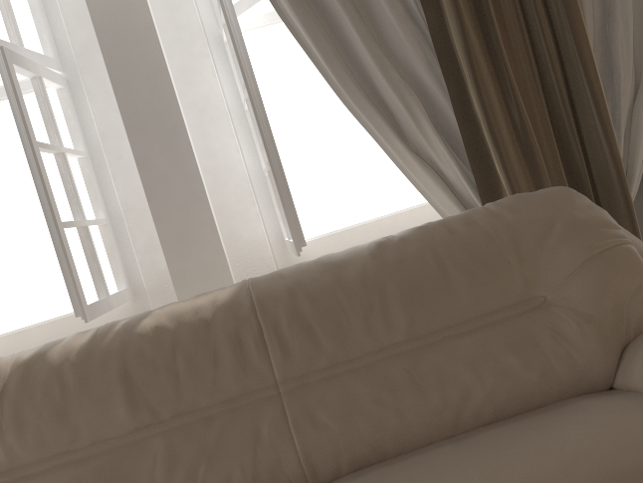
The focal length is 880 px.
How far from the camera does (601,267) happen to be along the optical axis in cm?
198

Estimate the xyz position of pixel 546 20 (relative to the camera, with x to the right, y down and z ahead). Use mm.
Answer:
(713, -699, 2748)

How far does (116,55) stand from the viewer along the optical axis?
303 cm

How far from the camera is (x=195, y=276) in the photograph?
307 centimetres

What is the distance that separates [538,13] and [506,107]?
0.32m

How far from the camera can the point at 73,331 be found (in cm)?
350

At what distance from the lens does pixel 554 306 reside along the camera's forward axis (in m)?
1.99

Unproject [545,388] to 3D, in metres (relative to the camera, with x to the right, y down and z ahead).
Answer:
(0.49, 0.32, 1.92)

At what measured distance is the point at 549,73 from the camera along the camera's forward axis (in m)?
2.74

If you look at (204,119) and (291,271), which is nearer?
(291,271)

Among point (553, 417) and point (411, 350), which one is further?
point (411, 350)

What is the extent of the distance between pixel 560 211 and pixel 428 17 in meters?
0.89

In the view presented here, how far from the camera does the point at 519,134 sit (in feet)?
8.80

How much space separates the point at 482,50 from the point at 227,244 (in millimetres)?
1287

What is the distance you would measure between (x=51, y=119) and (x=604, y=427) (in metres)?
2.25

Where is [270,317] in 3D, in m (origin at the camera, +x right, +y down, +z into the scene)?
(-0.12, 0.17, 2.02)

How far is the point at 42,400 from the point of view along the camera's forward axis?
1.96 metres

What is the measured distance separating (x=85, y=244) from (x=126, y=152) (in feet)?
1.42

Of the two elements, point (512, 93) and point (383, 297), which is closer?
point (383, 297)

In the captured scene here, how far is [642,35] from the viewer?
2.85m

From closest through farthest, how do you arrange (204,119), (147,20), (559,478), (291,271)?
(559,478), (291,271), (147,20), (204,119)

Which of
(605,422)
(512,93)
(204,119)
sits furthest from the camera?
(204,119)

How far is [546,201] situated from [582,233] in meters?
0.15
